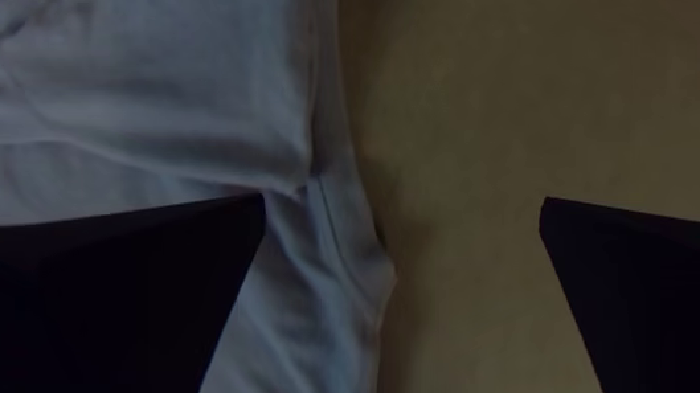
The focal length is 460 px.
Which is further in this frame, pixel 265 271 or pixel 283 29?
pixel 265 271

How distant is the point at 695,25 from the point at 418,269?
21.3 cm

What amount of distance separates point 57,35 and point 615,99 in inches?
12.23

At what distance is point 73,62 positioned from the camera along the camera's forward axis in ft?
0.681

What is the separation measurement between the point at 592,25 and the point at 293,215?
0.183 meters

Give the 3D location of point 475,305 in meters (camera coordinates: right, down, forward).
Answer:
(0.062, 0.058, 0.224)

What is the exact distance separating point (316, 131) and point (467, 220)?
8.5 cm

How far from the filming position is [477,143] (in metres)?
0.215

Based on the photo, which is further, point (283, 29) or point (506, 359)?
point (506, 359)

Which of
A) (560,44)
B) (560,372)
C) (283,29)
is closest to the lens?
(283,29)

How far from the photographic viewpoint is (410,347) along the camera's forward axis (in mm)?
229

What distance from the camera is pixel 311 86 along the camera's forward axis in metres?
0.201

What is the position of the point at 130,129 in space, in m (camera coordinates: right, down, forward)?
(-0.111, -0.028, 0.208)

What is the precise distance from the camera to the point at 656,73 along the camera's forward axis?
0.663ft

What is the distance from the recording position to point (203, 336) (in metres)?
0.090

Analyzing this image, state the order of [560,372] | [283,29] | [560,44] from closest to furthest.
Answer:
[283,29] → [560,44] → [560,372]

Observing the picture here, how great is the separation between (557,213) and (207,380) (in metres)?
0.220

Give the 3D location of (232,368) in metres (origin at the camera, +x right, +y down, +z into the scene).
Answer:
(-0.067, 0.099, 0.238)

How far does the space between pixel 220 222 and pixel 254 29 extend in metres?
0.122

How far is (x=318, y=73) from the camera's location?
0.707 ft

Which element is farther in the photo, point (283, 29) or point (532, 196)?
point (532, 196)

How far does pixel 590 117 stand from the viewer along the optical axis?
0.208 m

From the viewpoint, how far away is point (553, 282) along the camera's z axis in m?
0.220
